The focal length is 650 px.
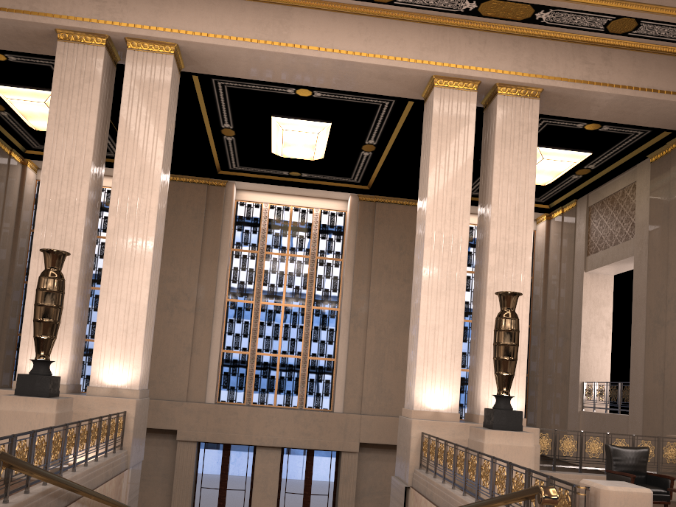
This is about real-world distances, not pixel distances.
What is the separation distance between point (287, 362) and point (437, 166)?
8189mm

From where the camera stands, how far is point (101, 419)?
7589 mm

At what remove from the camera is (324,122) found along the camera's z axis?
13058 millimetres

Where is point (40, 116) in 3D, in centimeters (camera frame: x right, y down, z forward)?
(-600, -274, 1350)

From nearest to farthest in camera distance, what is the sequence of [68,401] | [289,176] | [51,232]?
1. [68,401]
2. [51,232]
3. [289,176]

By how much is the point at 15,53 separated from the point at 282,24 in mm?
4457

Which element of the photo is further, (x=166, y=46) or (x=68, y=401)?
(x=166, y=46)

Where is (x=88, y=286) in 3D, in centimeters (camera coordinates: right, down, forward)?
(-384, 51, 999)

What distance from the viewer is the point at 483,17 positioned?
10553mm

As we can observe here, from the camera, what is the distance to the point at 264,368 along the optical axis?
16.7 metres

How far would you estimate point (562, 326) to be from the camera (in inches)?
631

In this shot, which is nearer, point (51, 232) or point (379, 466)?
point (51, 232)

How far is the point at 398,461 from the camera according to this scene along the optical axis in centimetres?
993

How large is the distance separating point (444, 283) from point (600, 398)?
633cm

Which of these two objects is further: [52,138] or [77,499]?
[52,138]

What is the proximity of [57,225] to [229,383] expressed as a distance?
799 cm

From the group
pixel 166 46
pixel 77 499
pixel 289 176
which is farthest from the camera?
pixel 289 176

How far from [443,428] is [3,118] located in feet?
37.4

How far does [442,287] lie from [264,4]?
5.13 metres

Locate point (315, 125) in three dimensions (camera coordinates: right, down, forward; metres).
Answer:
(-0.45, -2.49, 13.11)

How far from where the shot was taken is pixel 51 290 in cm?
805

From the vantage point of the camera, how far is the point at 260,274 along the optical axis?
17.2 m

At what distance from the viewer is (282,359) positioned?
16.8 metres
